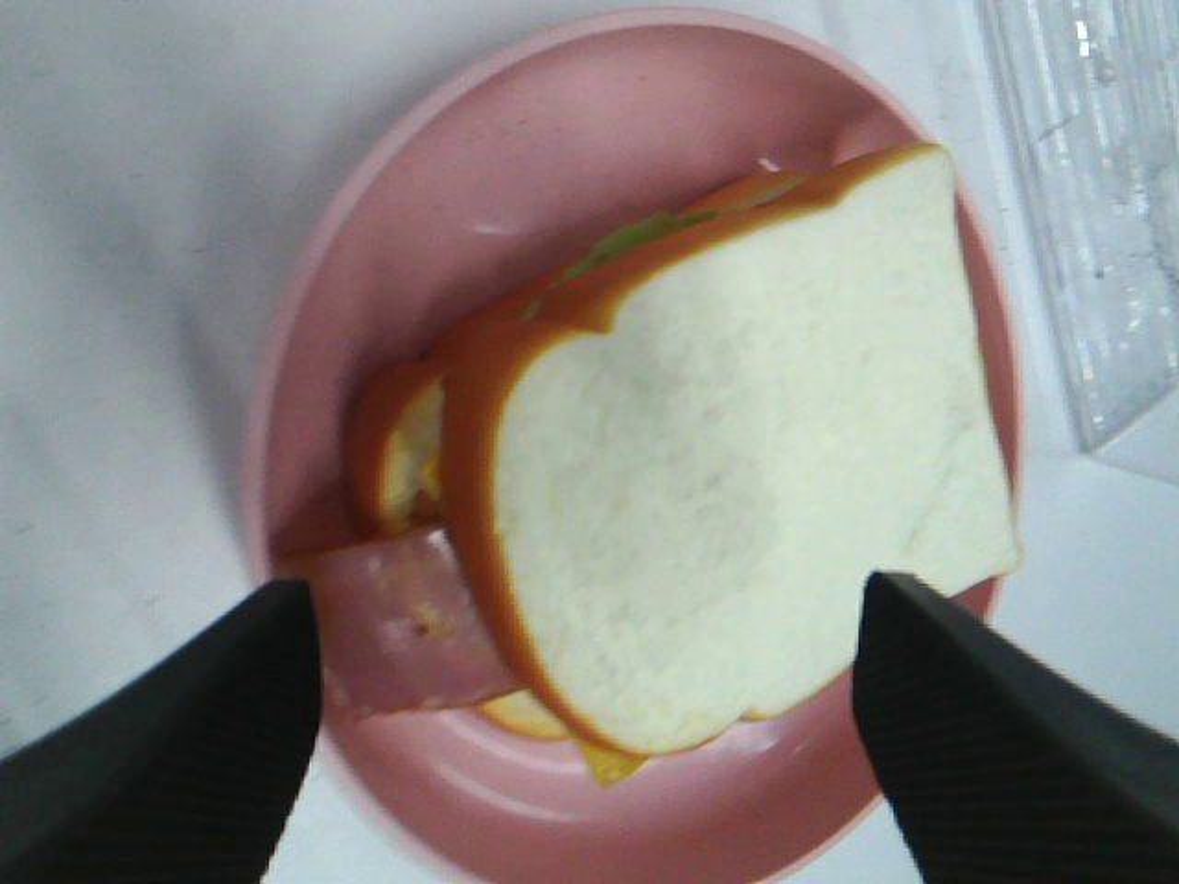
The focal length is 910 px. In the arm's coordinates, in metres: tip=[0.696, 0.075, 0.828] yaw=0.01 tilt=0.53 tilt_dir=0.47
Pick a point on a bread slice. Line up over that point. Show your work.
Bread slice: at (734, 422)
Spot straight below the gripper: (450, 539)
Offset right in the image ≈ 0.055 m
Offset up in the image ≈ 0.020 m
Image right, in the arm's axes = (cos(yaw), sin(yaw)) = (cos(0.01), sin(0.01)) = (1.000, 0.010)
Image up, in the arm's axes = (-sin(yaw), cos(yaw)) = (-0.010, 1.000)
Move = offset right · image right + offset up · image up = 0.055 · (1.000, 0.010) + 0.020 · (-0.010, 1.000) = (0.055, 0.021) m
Target = tip + move = (0.696, 0.075) + (0.055, 0.021) = (0.751, 0.096) m
Distance to move = √(0.055² + 0.021²) = 0.059 m
Lined up before moving (within 0.02 m)? 0.059 ≥ 0.02, so no
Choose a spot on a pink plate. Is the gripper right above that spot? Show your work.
Pink plate: at (603, 120)
Spot straight below the gripper: (450, 539)
Offset right in the image ≈ 0.050 m
Offset up in the image ≈ 0.084 m
Image right, in the arm's axes = (cos(yaw), sin(yaw)) = (cos(0.01), sin(0.01)) = (1.000, 0.010)
Image up, in the arm's axes = (-sin(yaw), cos(yaw)) = (-0.010, 1.000)
Move = offset right · image right + offset up · image up = 0.050 · (1.000, 0.010) + 0.084 · (-0.010, 1.000) = (0.049, 0.085) m
Target = tip + move = (0.696, 0.075) + (0.049, 0.085) = (0.745, 0.160) m
Distance to move = √(0.049² + 0.085²) = 0.098 m
Lined up (within 0.02 m)? 0.098 ≥ 0.02, so no
